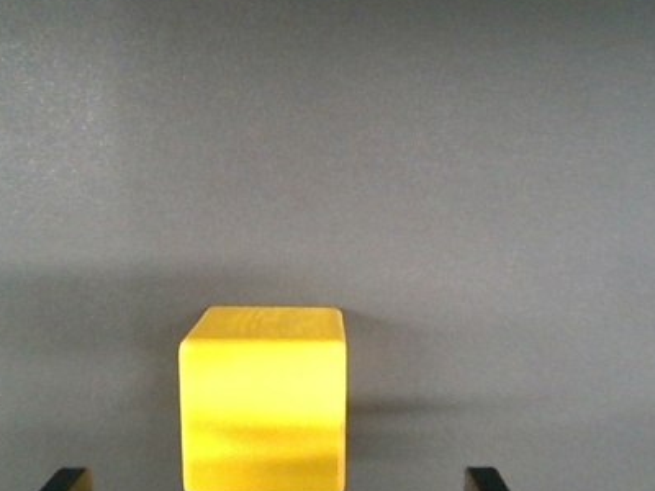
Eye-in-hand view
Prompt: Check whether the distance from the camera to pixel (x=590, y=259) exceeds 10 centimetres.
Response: yes

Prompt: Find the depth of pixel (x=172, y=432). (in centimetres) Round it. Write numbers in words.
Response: twenty-four centimetres

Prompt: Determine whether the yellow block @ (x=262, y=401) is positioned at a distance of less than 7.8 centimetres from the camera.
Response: no

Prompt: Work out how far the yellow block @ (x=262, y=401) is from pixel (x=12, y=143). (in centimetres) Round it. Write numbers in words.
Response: thirteen centimetres

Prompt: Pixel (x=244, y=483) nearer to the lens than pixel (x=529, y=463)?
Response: yes

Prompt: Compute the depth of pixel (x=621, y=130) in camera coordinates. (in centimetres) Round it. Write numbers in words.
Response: twenty-three centimetres

